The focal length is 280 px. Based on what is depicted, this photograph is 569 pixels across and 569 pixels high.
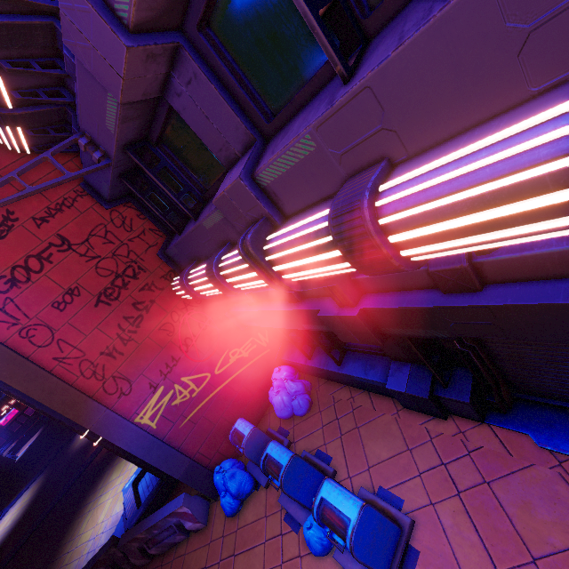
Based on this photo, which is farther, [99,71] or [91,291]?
[91,291]

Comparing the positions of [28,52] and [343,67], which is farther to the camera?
[28,52]

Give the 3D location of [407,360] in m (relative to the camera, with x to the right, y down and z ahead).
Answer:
(2.37, 1.46, 5.46)

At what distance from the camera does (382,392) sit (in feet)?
20.7

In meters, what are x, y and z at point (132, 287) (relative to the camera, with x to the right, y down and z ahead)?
(-3.75, 0.08, 7.05)

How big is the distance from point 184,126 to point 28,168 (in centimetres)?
255

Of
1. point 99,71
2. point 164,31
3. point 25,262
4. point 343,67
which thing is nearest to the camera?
point 343,67

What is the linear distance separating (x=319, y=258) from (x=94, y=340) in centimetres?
619

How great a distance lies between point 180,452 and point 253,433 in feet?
6.94

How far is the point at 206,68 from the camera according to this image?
10.3 feet

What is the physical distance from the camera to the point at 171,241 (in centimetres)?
732

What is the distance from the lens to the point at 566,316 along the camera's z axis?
8.04ft

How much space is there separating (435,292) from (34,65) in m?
6.45

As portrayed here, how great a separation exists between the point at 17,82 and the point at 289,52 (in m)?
4.61

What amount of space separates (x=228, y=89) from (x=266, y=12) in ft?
2.70

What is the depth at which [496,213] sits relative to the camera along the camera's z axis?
1.57 metres

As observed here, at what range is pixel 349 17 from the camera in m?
2.12

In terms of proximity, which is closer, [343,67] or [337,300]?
[343,67]

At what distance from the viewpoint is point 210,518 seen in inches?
285

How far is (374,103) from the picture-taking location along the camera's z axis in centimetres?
202

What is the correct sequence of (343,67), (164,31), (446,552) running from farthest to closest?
(446,552) > (164,31) > (343,67)

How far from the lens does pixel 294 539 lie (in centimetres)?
550

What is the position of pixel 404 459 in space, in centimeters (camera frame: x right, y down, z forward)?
(219, 320, 521)
